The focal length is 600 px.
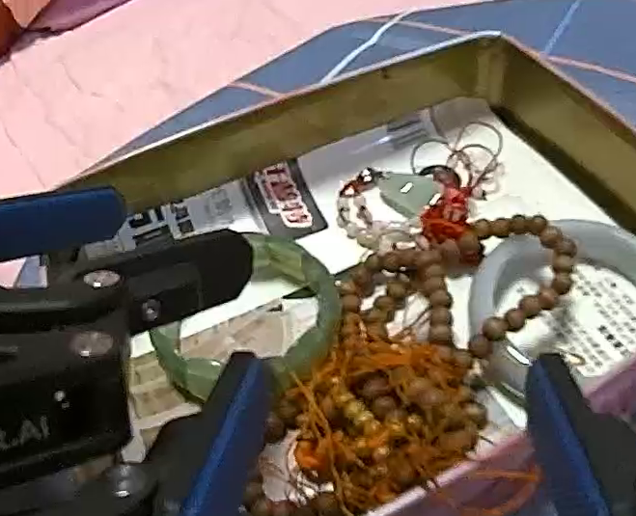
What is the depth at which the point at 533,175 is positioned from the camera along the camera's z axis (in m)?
0.228

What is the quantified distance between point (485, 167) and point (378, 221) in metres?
0.054

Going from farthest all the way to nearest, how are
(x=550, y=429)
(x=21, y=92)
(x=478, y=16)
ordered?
(x=21, y=92) > (x=478, y=16) > (x=550, y=429)

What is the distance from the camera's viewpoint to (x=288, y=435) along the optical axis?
0.175 metres

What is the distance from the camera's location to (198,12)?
717mm

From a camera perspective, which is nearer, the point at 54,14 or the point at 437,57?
the point at 437,57

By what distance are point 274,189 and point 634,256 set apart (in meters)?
0.139

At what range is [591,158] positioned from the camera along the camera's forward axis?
20.8 cm

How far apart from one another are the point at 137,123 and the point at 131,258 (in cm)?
48.6

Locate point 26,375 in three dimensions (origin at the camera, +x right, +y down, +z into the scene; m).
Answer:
(-0.042, 0.017, 0.076)

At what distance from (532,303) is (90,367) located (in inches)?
5.05

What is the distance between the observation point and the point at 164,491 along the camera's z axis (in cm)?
8.0

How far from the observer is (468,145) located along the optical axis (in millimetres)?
246

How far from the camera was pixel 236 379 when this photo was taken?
4.21 inches

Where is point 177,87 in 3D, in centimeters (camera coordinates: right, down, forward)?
(-15.2, -17.8, 59.9)

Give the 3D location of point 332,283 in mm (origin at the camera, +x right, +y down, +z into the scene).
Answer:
(5, 8, 195)

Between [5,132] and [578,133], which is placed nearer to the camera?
[578,133]

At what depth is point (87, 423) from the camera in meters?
0.084

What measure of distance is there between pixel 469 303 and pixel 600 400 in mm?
59

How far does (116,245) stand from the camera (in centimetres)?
22.3

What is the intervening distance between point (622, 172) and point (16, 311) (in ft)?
0.634

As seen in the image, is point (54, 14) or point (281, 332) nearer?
point (281, 332)

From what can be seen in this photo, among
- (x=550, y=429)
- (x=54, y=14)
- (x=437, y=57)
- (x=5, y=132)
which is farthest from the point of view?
(x=54, y=14)
